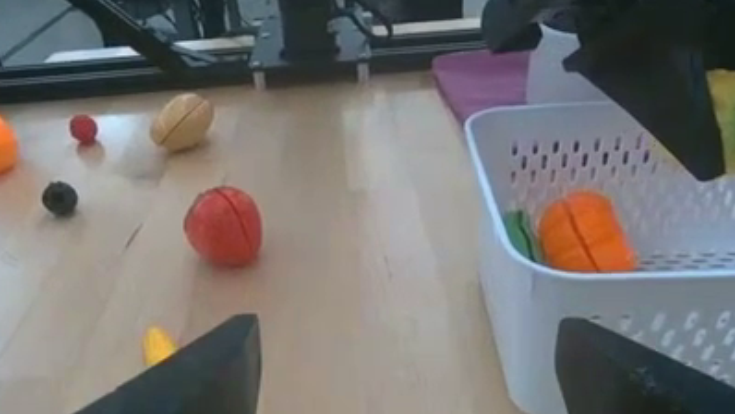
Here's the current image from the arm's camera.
In this picture, how far from the camera is point (329, 226)? A rough figure will do. Write numbers in words.
forty centimetres

In this picture, how far from the camera is point (499, 0)? A rough figure will do. Write numbers in words.
twenty-six centimetres

In this picture, how far from the camera is point (660, 313)? A rough figure will do. Write numbers in words.
twenty-one centimetres

In this picture, how far from the camera is point (28, 230)? A rough figure will do. Write numbers in words.
forty-one centimetres

In this picture, how far from the camera is point (464, 87)? A rough figure will do. Write numbers in words.
fifty-eight centimetres

In this picture, how far from the camera is point (355, 287)? A rough figure will do. Write numbers in words.
thirty-four centimetres

Given 31 centimetres, is point (28, 71) nearer the camera than that?
no

